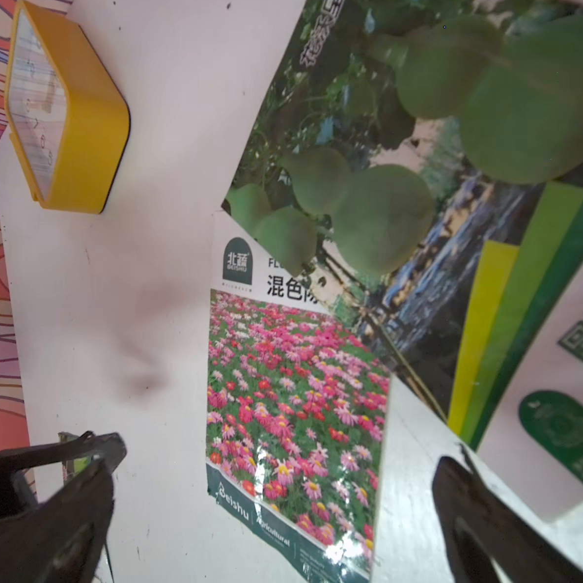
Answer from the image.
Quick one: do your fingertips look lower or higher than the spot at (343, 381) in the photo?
lower
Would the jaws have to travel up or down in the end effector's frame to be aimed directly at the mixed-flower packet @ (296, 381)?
down
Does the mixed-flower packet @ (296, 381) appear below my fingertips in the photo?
no
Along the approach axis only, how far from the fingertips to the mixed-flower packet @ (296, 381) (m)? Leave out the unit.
0.071
